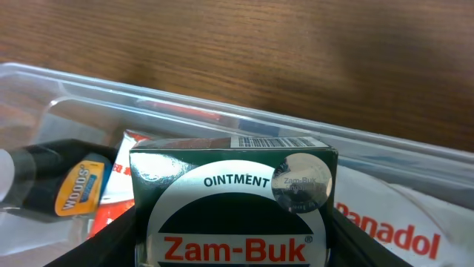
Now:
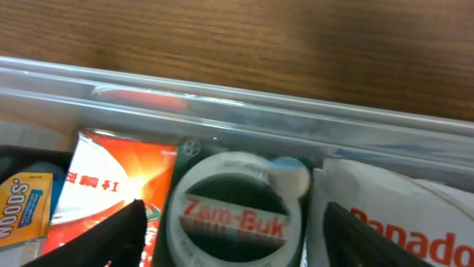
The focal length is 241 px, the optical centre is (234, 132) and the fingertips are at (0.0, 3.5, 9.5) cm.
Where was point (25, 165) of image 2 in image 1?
[85, 154]
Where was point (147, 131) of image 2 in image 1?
[174, 133]
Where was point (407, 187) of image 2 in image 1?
[383, 189]
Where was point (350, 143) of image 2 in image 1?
[345, 154]
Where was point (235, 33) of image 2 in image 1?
[253, 55]
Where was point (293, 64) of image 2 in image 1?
[302, 84]
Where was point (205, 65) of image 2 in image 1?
[226, 81]
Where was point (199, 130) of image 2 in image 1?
[220, 135]
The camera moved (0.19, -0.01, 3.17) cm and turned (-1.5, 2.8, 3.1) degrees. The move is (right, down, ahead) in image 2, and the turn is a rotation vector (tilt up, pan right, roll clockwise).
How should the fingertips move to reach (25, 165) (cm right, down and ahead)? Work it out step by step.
In image 1: (85, 154)
Lens distortion: small
Without the rotation = (85, 154) rotated by (1.5, -2.8, -3.1) degrees = (70, 157)
Parallax in x = 70 − 25 = 45 px
Pixels from centre = 70 − 234 = -164 px
Depth = (focal length × move right − pixels from centre × move ahead) / parallax = (241 × 0.19 − (-164) × 3.17) / 45 = (45.79 − (-519.88)) / 45 = 565.67 / 45 = 12.6 cm
Right of the camera ≈ -11.1 cm
Down from the camera ≈ 1.7 cm
Offset = (right, down, depth) − fingertips = (-11.1, 1.7, 12.6) − (0.0, 3.5, 9.5) = (-11.1, -1.8, 3.1) cm
Would the fingertips close on that exact spot? no
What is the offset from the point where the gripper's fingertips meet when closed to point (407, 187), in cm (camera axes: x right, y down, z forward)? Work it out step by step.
In image 1: (383, 189)
Lens distortion: small
Without the rotation = (383, 189) rotated by (1.5, -2.8, -3.1) degrees = (369, 173)
Parallax in x = 369 − 407 = -38 px
Pixels from centre = 369 − 234 = 135 px
Depth = (focal length × move right − pixels from centre × move ahead) / parallax = (241 × 0.19 − 135 × 3.17) / (-38) = (45.79 − 427.95) / (-38) = -382.16 / (-38) = 10.1 cm
Right of the camera = (x − centre x) × depth / focal length = (407 − 234) × 10.1 / 241 = 7.3 cm
Down from the camera = (y − centre y) × depth / focal length = (187 − 132) × 10.1 / 241 = 2.3 cm
Offset = (right, down, depth) − fingertips = (7.3, 2.3, 10.1) − (0.0, 3.5, 9.5) = (7.3, -1.2, 0.6) cm
Would the fingertips close on that exact spot? no
